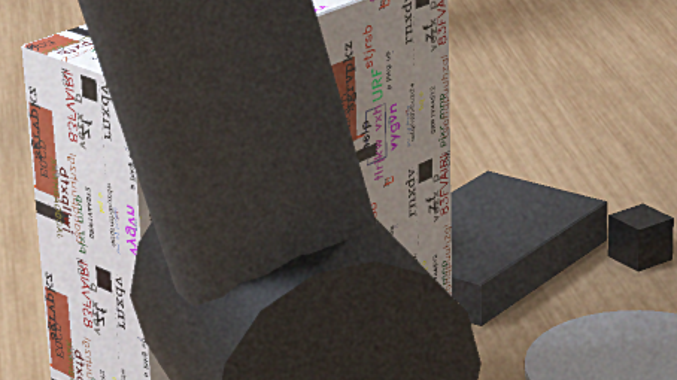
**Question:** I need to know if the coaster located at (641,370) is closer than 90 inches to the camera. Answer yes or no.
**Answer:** yes

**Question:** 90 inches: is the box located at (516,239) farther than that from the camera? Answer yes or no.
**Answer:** no

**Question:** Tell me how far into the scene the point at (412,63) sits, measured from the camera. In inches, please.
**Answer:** 33.1 inches

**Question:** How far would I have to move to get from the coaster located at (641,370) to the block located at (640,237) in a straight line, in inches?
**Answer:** 4.1 inches

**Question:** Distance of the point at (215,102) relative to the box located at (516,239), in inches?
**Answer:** 17.6 inches

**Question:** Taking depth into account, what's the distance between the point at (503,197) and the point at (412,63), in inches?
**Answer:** 9.0 inches

